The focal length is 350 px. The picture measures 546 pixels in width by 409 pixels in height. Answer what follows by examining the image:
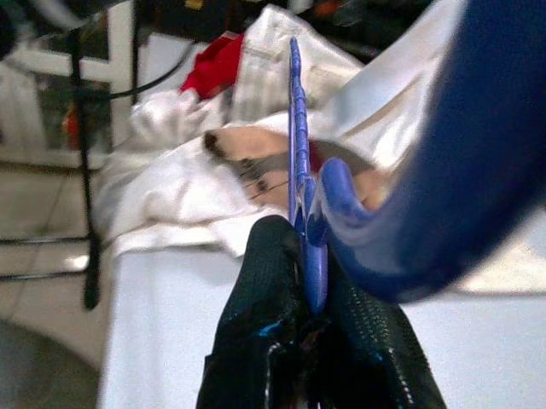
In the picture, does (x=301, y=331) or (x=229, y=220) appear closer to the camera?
(x=301, y=331)

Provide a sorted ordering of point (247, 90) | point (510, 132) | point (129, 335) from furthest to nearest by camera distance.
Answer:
point (247, 90) > point (129, 335) > point (510, 132)

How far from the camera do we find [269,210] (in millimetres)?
328

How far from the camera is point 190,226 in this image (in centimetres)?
32.5

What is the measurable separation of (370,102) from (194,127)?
0.764ft

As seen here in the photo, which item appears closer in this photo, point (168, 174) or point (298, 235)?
point (298, 235)

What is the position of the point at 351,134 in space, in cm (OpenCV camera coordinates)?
(7.7, -6.4, 33.2)

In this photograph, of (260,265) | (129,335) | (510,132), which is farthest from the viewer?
(129,335)

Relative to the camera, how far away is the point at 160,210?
0.325 meters

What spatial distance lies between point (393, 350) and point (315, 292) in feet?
0.054

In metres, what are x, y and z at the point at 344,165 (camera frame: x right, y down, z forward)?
(0.015, -0.007, 0.070)

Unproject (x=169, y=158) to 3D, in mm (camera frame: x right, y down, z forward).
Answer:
(-102, -42, 346)

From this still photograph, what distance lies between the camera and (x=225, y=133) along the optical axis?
0.335 meters

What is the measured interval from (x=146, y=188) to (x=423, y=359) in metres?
0.310

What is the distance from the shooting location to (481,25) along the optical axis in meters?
0.047

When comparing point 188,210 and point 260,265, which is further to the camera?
point 188,210

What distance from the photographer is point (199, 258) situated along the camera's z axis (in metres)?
0.327

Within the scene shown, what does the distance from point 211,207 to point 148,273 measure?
7.9 cm

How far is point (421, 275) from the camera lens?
0.176 feet

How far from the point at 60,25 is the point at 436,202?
0.318 meters

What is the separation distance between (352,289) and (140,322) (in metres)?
0.250

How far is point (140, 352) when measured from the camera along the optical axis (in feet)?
0.828

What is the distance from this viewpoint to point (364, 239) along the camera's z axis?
0.059 m
